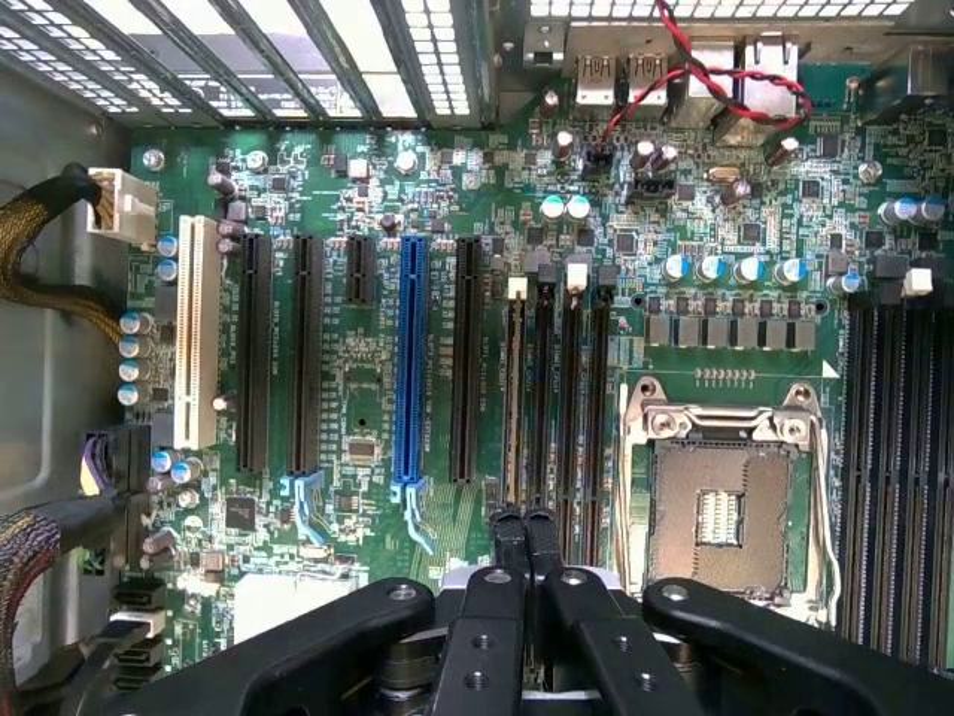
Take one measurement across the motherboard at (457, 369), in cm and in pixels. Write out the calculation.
Real size ≈ 27.5 cm
Endpoints: (120, 389), (851, 346)
Size in the image = √((851 − 120)² + (389 − 346)²) = 732 px
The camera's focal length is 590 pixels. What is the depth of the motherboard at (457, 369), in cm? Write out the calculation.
Depth = focal length × real size ÷ size in the image = 590 × 27.5 ÷ 732 = 22.2 cm
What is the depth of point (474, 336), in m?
0.22
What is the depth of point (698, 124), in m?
0.21
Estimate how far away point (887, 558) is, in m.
0.21
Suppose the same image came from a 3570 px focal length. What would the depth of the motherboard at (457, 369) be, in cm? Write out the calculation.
Depth = focal length × real size ÷ size in the image = 3570 × 27.5 ÷ 732 = 134.1 cm
